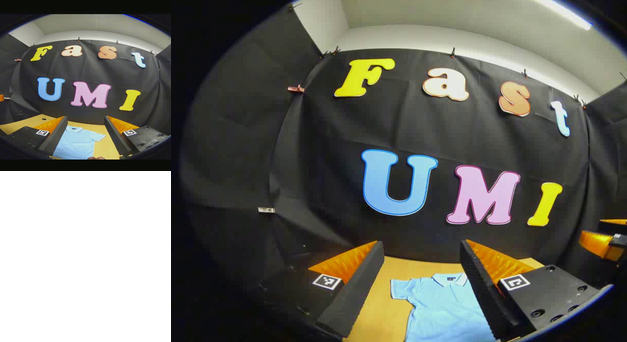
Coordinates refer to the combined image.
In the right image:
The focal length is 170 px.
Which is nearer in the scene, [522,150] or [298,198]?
[522,150]

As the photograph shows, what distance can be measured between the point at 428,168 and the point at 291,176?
2.276ft

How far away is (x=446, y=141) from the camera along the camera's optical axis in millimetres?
692

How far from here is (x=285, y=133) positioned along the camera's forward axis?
71.5 centimetres

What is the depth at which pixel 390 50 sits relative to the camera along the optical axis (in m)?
0.73

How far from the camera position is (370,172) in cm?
71.0

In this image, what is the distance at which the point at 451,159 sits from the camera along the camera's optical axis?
0.69 m

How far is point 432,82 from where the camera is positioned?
710 mm

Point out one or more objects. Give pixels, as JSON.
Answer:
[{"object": "wooden table", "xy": [374, 309]}, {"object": "light blue short-sleeved polo shirt", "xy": [444, 309]}]

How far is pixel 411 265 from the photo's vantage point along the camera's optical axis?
2.368 ft

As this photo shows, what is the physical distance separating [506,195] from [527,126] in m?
0.43

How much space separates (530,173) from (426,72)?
0.81 metres

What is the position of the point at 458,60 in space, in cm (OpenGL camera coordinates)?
(30.8, 73.3, -70.1)

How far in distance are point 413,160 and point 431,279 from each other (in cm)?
62.4

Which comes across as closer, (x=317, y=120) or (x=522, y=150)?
(x=522, y=150)

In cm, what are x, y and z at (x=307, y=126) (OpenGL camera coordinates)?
(-49.9, 26.0, -74.8)

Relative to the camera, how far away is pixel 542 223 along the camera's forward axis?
24.54 inches
